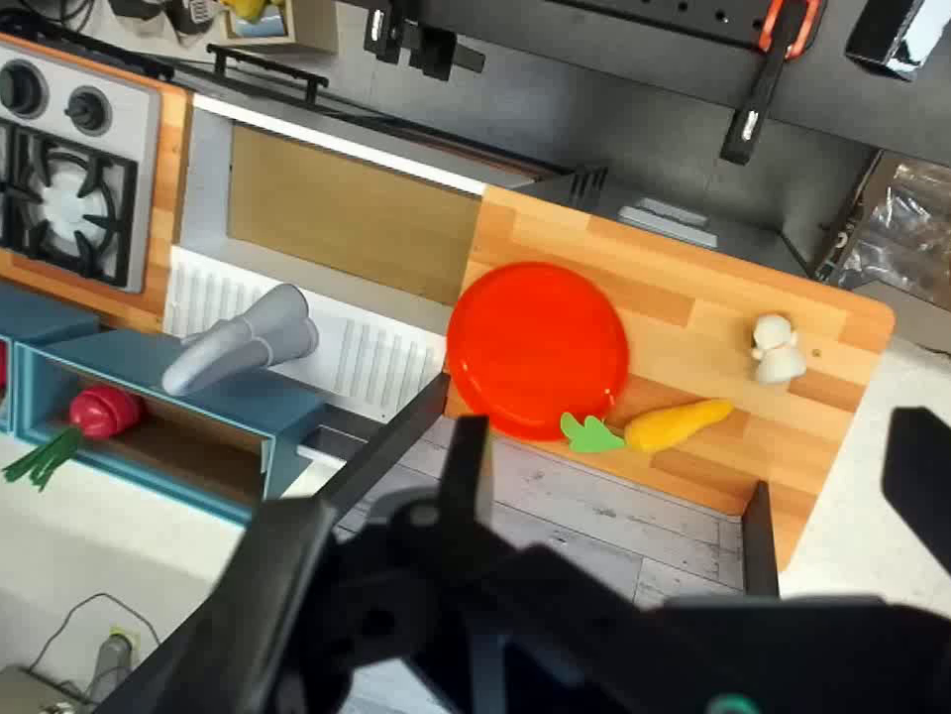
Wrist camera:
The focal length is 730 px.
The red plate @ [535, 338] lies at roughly 0.720 m from the camera.
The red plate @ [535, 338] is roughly 0.175 m across.
